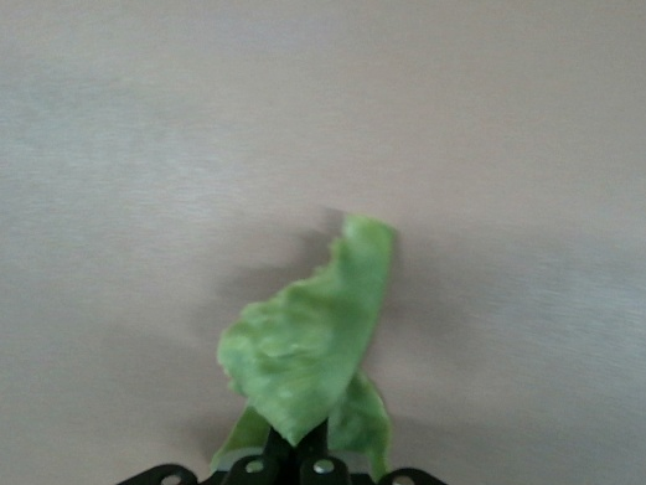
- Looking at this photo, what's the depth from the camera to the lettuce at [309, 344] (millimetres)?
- 140 mm
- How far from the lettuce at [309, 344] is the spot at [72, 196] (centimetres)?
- 9.2 cm
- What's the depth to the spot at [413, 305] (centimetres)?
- 15.8 cm
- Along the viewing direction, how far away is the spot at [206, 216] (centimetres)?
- 15.8 cm
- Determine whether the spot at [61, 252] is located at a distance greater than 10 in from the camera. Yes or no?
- no
